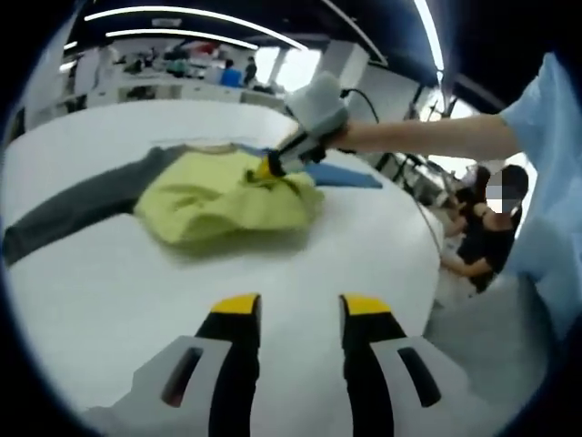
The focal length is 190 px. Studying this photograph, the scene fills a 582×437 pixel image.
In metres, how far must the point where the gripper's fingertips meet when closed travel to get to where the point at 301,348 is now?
0.072

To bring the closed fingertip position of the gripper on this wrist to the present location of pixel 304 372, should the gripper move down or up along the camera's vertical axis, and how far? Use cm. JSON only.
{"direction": "down", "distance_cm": 8.5}

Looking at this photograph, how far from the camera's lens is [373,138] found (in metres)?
0.232

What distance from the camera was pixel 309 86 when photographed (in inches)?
8.15

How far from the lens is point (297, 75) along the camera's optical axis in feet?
13.826

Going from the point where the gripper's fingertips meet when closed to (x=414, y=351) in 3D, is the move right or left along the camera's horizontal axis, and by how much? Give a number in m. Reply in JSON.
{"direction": "right", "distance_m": 0.046}

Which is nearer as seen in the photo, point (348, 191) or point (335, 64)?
point (348, 191)

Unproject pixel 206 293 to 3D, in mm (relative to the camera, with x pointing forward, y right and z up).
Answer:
(151, -83, -72)

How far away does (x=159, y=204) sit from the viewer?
0.644 feet

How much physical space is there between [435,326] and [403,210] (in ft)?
1.213

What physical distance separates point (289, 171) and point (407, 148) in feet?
0.570

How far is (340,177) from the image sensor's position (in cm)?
49.4

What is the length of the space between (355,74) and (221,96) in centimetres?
330.8

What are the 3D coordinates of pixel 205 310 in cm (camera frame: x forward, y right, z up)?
(13.8, -8.0, -8.4)

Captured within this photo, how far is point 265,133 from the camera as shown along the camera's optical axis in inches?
23.42

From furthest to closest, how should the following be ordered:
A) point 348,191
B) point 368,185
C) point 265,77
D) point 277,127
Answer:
point 265,77, point 277,127, point 368,185, point 348,191

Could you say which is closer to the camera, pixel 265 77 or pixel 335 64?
pixel 335 64

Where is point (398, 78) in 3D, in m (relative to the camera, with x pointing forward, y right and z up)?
(3.318, 2.399, 3.230)

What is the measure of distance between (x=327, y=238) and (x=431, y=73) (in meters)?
4.633

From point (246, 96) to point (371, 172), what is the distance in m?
2.309

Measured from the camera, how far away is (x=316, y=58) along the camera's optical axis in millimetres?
3746

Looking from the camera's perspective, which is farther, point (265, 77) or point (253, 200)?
point (265, 77)

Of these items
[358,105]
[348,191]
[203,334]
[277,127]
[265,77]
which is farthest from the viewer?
[265,77]

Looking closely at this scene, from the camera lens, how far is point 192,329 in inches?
4.73

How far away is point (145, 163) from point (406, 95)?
4953 millimetres

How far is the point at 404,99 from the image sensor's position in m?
3.430

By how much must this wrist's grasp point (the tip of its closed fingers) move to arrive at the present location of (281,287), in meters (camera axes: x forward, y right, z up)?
(0.065, -0.015, -0.025)
